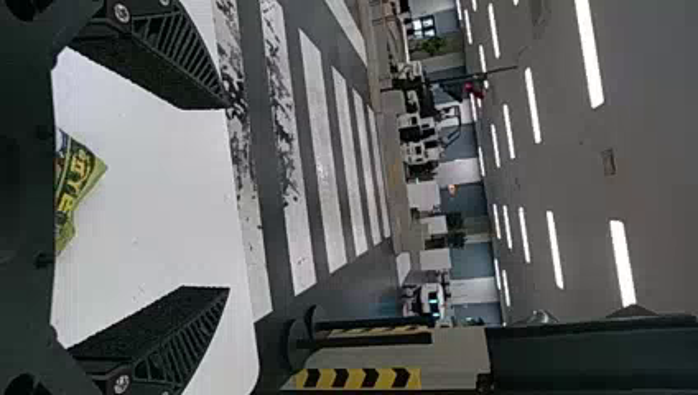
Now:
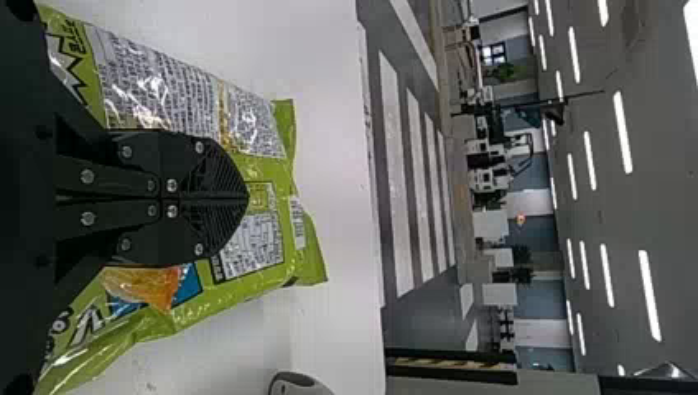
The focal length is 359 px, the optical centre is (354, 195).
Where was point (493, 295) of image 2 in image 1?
[428, 261]
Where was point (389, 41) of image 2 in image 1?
[309, 19]
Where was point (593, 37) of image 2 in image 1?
[508, 14]
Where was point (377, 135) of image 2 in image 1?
[301, 117]
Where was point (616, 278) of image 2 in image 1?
[531, 237]
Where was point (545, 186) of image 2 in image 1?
[474, 155]
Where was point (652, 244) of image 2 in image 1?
[557, 205]
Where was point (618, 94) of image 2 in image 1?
[528, 70]
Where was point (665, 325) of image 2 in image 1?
[567, 275]
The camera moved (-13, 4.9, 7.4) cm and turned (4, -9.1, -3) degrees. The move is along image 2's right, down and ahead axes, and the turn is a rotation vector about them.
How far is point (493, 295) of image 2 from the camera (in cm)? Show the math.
In image 1: (428, 261)
Lens distortion: small
With the camera's turn undone = (428, 261) rotated by (-4, 9.1, 3) degrees = (487, 297)
Disparity in x = 487 − 493 = -6 px, too small to triangulate
Depth by eye ≈ 1019.4 cm
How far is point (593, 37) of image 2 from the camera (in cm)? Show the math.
In image 1: (508, 14)
Lens distortion: small
With the camera's turn undone = (508, 14) rotated by (-4, 9.1, 3) degrees = (584, 40)
Disparity in x = 584 − 593 = -9 px, too small to triangulate
Depth by eye ≈ 636.3 cm
